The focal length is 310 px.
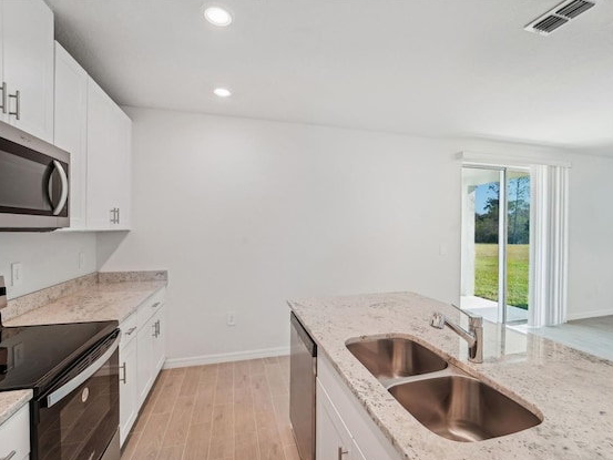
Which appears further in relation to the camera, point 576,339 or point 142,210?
point 576,339

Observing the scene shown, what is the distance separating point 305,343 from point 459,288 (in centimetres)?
321

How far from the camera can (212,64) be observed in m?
2.22

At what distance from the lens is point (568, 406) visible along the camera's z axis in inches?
34.0

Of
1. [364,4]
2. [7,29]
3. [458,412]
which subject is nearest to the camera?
[458,412]

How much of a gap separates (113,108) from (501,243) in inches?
196

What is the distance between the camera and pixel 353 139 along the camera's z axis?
3.68 metres

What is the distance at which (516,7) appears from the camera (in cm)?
158

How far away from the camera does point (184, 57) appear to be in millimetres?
2126

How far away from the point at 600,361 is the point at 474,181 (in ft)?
12.2

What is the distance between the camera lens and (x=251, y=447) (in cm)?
197

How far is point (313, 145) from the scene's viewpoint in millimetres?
3528

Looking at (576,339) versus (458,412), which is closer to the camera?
(458,412)

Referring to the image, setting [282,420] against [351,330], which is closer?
[351,330]

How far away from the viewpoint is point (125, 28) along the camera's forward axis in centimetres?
183

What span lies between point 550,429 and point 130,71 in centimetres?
303

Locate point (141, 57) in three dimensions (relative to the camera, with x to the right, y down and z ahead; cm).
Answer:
(-113, -119, 214)

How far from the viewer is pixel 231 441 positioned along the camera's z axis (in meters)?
2.03

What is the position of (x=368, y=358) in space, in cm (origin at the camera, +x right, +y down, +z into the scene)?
(31, 63, 149)

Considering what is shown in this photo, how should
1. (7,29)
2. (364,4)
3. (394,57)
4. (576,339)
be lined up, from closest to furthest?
(7,29) < (364,4) < (394,57) < (576,339)

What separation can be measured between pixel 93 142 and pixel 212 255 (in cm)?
147

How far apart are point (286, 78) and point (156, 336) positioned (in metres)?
2.42

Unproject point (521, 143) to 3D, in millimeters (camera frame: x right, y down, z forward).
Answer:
(3051, -1224, 4240)
